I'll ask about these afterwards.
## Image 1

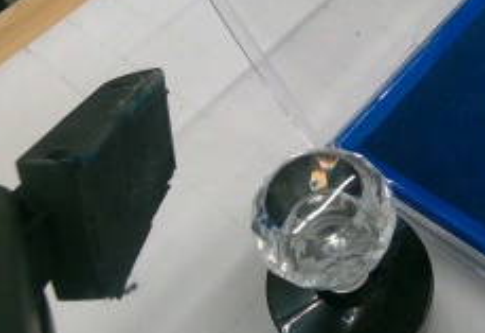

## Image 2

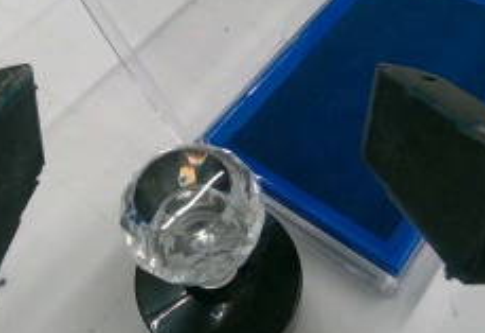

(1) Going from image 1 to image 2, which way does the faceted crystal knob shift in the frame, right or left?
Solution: Left
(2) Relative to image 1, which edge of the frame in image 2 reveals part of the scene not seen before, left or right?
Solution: Right
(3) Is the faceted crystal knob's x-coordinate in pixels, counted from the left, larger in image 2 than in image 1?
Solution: No
